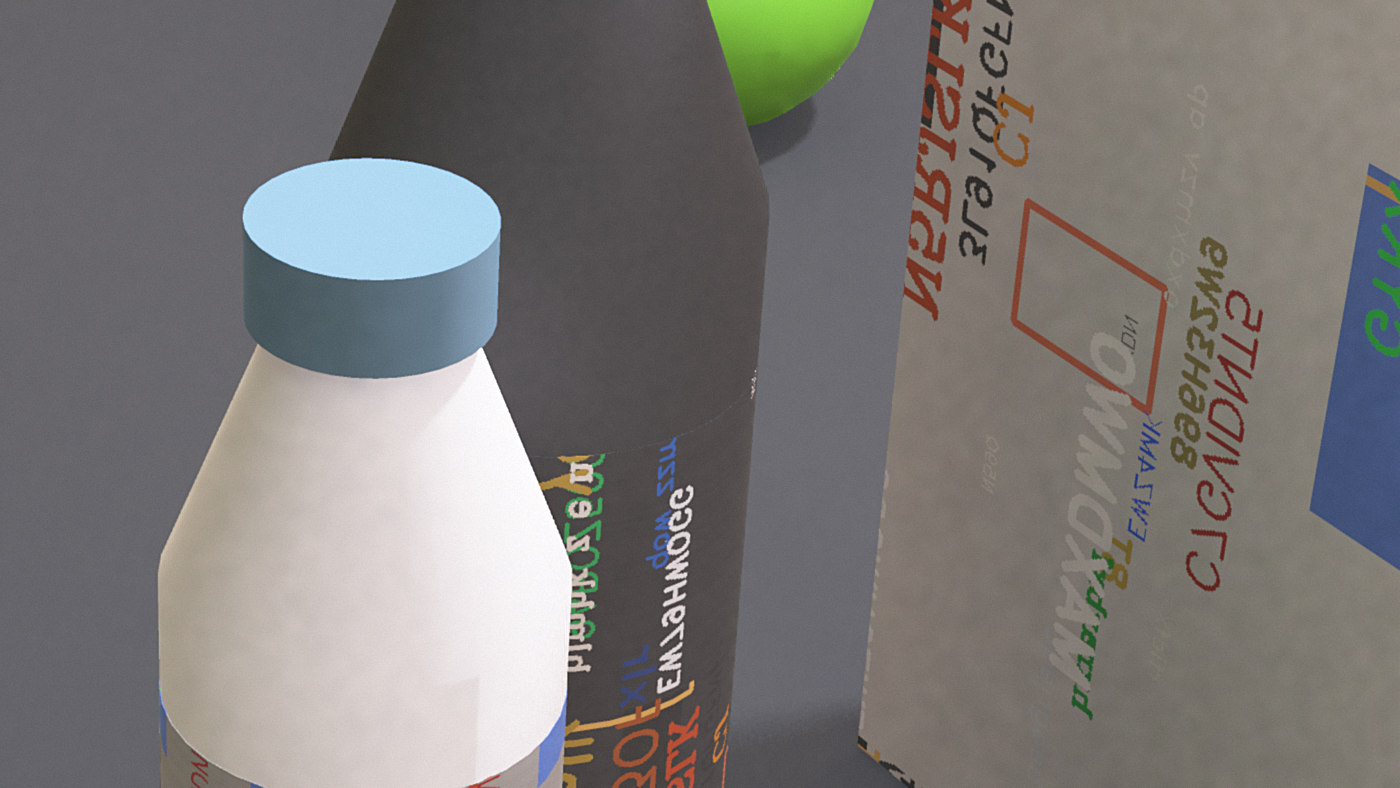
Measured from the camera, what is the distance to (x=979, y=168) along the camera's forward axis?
1.806ft

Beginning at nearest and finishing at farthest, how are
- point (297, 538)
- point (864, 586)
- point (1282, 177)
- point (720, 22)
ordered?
point (297, 538) < point (1282, 177) < point (864, 586) < point (720, 22)

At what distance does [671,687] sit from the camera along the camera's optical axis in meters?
0.504

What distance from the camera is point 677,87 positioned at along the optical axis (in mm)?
466

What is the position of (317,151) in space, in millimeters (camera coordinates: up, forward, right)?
(53, 796, -83)

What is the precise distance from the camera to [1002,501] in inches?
22.34

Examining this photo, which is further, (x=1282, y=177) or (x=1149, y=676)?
(x=1149, y=676)

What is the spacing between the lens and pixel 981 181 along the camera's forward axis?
0.551 metres

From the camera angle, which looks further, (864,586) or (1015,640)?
(864,586)

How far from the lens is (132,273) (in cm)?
74.5

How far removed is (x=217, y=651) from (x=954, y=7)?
0.170m

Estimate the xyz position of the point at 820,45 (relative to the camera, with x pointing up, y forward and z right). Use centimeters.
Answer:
(7.5, 78.6, 2.6)

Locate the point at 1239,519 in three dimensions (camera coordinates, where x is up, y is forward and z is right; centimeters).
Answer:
(-1.8, 52.2, 7.7)

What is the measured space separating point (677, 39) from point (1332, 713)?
13.9 cm

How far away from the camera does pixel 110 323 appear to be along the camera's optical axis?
72.7 centimetres

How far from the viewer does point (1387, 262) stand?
0.484 m

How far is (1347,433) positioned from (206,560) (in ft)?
0.525

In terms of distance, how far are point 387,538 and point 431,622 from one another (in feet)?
0.038

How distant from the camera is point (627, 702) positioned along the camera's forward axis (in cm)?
50.0

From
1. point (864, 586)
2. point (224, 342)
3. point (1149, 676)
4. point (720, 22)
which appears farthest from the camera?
point (720, 22)

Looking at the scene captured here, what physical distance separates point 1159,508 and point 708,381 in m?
0.088

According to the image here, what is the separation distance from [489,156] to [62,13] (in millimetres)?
410
